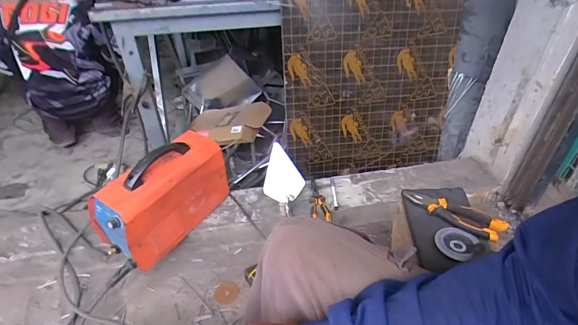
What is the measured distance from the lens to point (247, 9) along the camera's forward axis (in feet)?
3.02

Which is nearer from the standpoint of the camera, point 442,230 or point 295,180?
point 442,230

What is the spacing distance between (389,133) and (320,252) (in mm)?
836

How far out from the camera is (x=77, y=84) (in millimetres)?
1548

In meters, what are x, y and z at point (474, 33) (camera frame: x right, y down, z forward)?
(0.589, -0.410, 1.091)

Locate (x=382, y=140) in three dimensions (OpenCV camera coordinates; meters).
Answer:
(0.321, -0.075, 1.185)

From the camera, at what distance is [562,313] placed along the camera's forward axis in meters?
0.30

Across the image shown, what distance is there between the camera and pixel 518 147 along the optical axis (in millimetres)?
1001

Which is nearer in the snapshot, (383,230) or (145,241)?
(145,241)

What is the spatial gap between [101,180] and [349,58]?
1.32 meters

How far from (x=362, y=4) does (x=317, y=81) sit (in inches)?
9.57

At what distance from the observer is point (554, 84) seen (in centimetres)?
86.1

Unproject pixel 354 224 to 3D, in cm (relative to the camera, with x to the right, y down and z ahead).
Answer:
(20.3, 19.0, 105.9)

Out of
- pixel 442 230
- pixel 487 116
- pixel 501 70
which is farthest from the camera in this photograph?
pixel 487 116

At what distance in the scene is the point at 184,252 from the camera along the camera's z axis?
3.304 feet

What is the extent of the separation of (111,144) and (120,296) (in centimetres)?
121.9

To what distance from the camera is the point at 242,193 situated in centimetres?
106.2

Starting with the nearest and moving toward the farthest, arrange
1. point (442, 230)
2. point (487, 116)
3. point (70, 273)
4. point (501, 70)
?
point (442, 230)
point (70, 273)
point (501, 70)
point (487, 116)

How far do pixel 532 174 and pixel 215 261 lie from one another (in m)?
0.97

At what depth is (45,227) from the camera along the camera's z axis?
0.95 m

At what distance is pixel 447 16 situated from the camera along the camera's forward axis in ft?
3.38

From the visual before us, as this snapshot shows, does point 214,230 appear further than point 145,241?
Yes

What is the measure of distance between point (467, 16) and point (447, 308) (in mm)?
994
